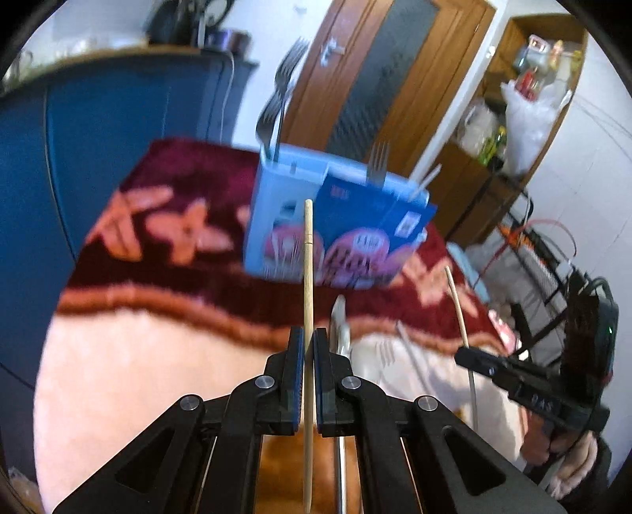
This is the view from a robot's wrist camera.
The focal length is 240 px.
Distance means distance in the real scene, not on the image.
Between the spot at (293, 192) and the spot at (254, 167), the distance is 9.9 in.
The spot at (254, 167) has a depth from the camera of 15.1 in.
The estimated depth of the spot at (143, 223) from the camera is 8.7 in.
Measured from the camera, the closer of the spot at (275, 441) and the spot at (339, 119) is the spot at (275, 441).
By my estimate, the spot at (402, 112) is 44.7 in from the camera.
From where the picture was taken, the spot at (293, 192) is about 7.0 in away.
